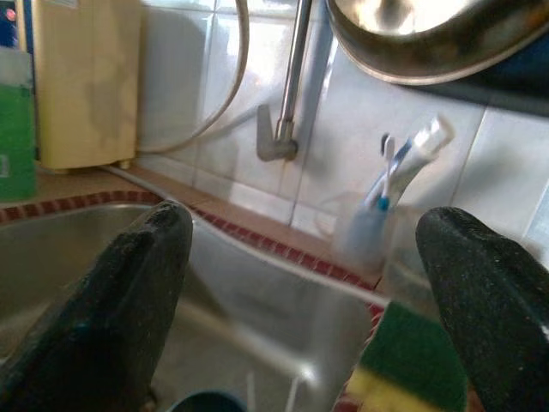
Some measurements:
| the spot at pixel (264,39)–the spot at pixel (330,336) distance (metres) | 0.39 |
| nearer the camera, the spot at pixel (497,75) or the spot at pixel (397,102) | spot at pixel (497,75) |
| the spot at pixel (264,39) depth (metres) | 0.48 |
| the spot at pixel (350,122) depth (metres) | 0.44 |
